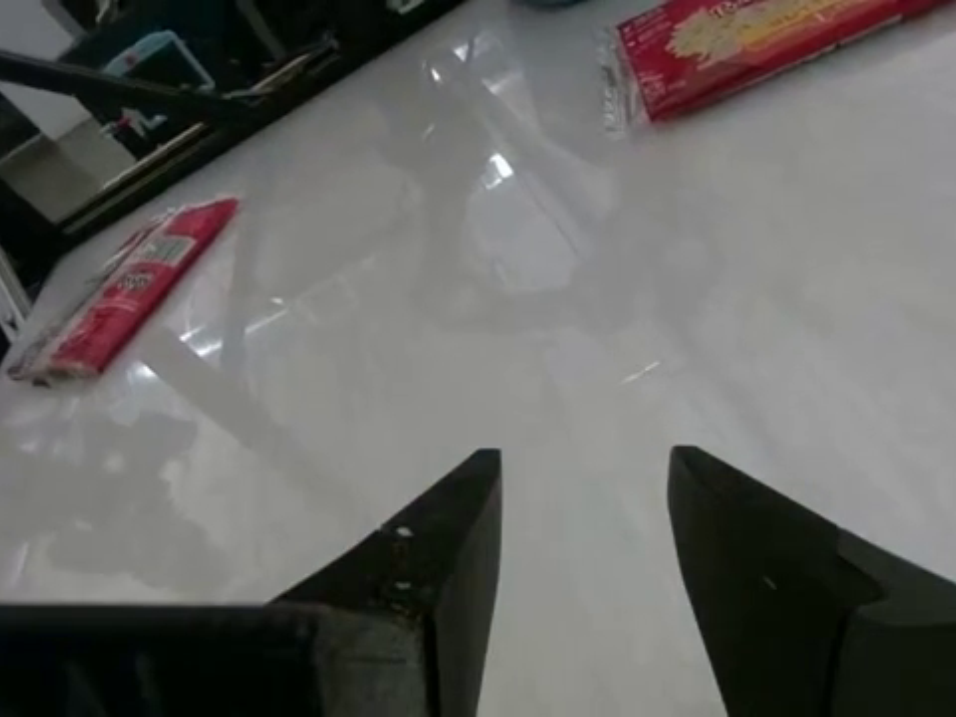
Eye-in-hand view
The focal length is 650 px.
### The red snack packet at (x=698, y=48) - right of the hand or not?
Yes

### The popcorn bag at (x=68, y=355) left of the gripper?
Yes

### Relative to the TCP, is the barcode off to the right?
No

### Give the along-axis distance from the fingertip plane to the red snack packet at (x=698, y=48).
Estimated 23.6 centimeters.

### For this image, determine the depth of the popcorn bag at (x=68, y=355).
Approximately 38.2 centimeters.

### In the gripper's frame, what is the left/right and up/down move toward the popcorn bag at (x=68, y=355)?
Go 28.2 centimeters to the left and 7.5 centimeters down.

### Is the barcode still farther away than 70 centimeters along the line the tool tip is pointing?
No

